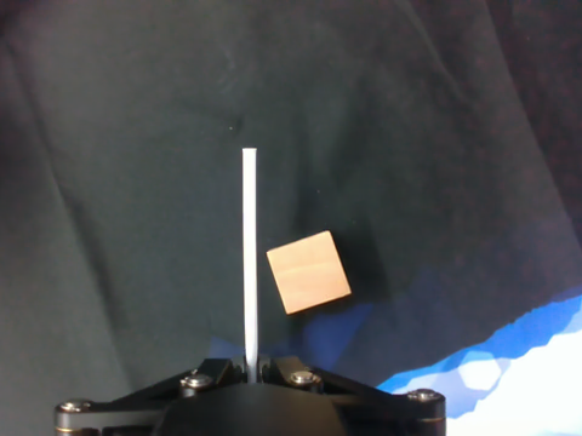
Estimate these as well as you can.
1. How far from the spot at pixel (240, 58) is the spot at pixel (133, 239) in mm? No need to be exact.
106 mm
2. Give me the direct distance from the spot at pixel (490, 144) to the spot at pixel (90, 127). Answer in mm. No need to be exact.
199 mm
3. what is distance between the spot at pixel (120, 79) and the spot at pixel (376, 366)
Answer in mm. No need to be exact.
192 mm
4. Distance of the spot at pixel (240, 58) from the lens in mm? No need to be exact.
275 mm
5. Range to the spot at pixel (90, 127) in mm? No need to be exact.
276 mm
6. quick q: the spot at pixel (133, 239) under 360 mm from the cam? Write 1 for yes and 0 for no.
1
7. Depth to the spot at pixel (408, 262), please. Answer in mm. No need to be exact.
268 mm
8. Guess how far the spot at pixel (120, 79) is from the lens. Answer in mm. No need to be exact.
276 mm
